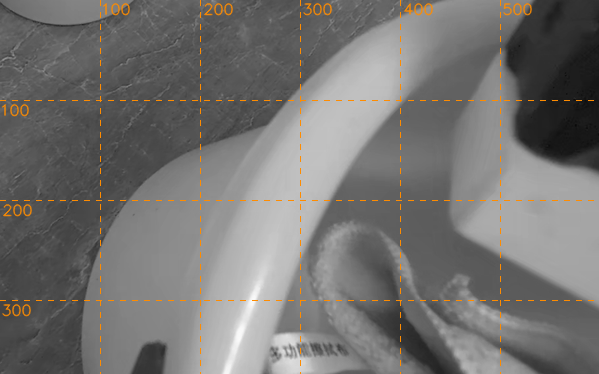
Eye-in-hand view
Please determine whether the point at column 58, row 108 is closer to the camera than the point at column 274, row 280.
No
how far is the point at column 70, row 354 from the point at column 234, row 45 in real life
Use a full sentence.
In the real scene, the point at column 234, row 45 and the point at column 70, row 354 are separated by 26.8 cm, point to point.
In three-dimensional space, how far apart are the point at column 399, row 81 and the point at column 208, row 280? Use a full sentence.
A straight line from the point at column 399, row 81 to the point at column 208, row 280 would be 4.5 cm long.
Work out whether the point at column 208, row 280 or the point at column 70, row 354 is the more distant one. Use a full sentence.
Looking at the point at column 208, row 280 and the point at column 70, row 354, the one further back is the point at column 70, row 354.
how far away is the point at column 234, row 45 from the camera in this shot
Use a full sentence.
The image puts the point at column 234, row 45 at a depth of 39.5 cm.
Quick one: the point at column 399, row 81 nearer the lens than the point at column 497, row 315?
Yes
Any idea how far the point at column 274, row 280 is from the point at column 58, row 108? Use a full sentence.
The direct distance between the point at column 274, row 280 and the point at column 58, row 108 works out to 31.8 cm.
